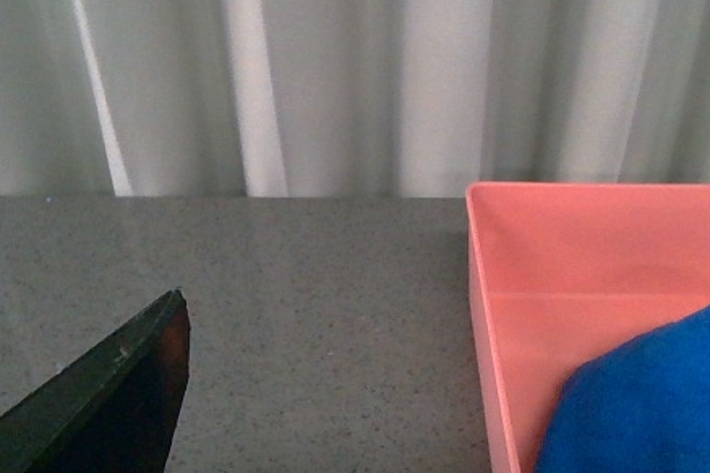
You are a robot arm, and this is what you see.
(1) Would moving the gripper 30 centimeters in its pointing direction leave it still before the towel at column 652, row 454? (yes/no)
Solution: no
(2) Is the towel at column 652, row 454 left or right of the gripper, and by how much? A rough figure will do.
Solution: right: 12 centimeters
(3) Up or down from the gripper's aim in the wrist cam: how far to the towel at column 652, row 454? A rough figure will do.
Solution: down: 22 centimeters
